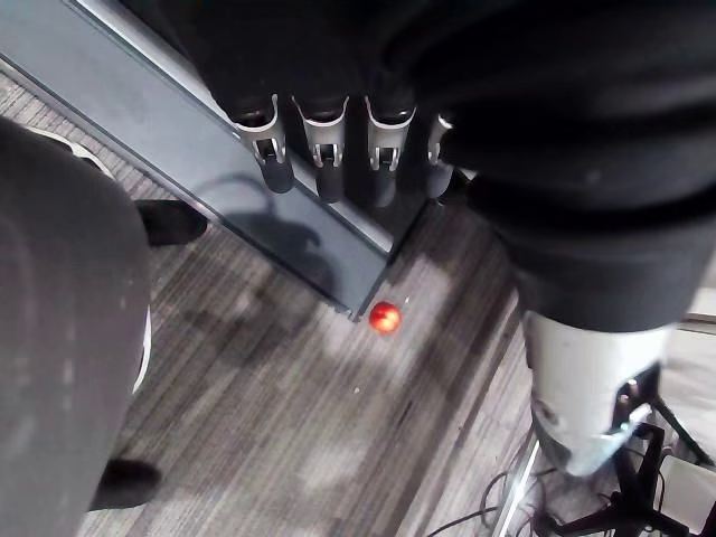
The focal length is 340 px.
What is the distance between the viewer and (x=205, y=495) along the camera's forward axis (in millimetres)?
574

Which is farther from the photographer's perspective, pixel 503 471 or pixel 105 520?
pixel 503 471

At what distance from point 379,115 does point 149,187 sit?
22.98 inches

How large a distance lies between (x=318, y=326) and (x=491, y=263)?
1.489 feet

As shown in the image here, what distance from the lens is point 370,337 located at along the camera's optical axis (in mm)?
696

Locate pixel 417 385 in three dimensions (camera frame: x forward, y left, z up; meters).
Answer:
(0.741, -0.109, -0.234)

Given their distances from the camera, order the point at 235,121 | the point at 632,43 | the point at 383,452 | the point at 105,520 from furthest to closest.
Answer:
the point at 383,452, the point at 105,520, the point at 235,121, the point at 632,43

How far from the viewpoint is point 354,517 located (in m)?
0.682

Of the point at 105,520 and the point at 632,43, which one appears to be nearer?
the point at 632,43

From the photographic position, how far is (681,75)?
39 millimetres

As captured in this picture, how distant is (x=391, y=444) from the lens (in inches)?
28.18

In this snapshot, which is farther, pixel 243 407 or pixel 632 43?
pixel 243 407

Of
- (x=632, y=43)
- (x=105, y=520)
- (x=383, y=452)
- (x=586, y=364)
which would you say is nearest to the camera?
(x=632, y=43)

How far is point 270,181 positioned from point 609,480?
1.269 m

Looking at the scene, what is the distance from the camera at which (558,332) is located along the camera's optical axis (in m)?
0.078

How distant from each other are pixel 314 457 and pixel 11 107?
28.81 inches

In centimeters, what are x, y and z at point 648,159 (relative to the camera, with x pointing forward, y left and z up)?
(4.4, -3.6, 1.5)

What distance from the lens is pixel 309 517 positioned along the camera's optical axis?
2.115 ft

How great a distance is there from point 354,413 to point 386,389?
0.082 meters

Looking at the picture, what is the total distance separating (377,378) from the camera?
2.303 ft

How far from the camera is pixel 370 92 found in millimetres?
83

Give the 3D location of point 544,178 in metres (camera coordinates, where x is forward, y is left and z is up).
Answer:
(0.053, -0.027, 0.015)

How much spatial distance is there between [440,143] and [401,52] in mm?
20
